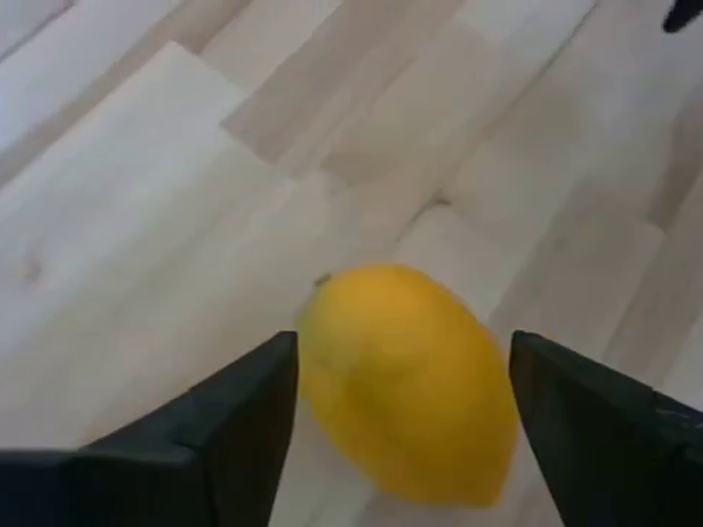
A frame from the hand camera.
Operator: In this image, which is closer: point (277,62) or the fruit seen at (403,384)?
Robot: fruit seen at (403,384)
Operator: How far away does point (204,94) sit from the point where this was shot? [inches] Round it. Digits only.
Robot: 8
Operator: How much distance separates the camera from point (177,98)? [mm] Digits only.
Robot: 198
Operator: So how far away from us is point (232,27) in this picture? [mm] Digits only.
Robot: 211
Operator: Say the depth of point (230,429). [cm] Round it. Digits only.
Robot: 7
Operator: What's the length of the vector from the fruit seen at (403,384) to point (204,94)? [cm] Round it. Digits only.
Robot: 15
